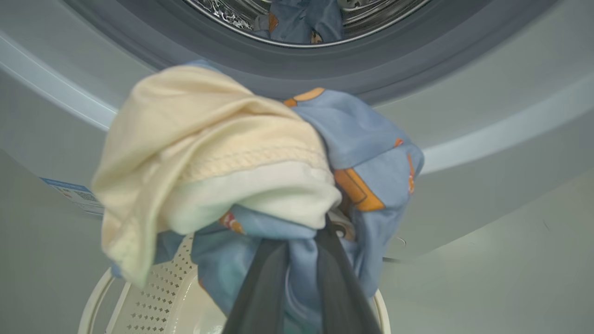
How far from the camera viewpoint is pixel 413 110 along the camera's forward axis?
151 mm

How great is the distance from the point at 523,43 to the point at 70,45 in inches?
10.83

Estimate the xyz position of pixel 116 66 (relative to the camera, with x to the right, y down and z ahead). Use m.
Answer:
(-0.131, -0.081, 0.159)

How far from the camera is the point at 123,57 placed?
0.508 ft

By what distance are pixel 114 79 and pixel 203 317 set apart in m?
0.302

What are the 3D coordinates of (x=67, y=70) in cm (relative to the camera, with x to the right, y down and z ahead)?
(-16.8, -7.9, 15.6)

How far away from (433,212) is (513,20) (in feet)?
0.586

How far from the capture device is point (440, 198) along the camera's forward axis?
205 millimetres

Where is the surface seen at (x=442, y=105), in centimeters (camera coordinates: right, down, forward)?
(9.4, -4.7, 14.4)

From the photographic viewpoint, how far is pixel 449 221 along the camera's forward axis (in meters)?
0.246

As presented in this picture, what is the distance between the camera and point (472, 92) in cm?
13.3

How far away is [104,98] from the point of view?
173 mm

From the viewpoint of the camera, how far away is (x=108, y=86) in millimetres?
170

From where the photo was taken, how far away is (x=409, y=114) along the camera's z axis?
15.4 centimetres

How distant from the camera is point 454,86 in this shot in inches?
5.25
